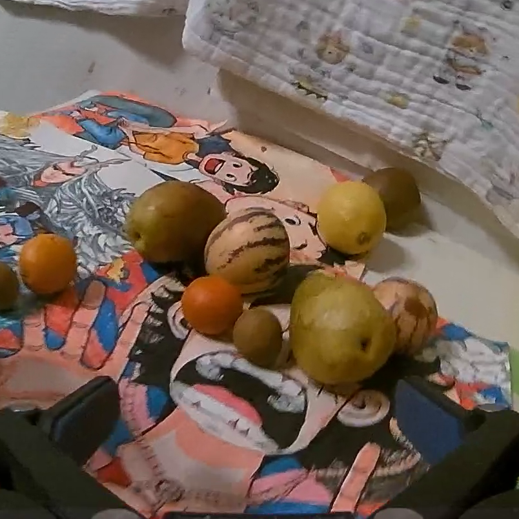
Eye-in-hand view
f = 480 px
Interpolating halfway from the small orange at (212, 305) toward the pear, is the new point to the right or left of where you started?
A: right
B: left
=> A
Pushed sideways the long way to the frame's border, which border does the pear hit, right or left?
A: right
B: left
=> B
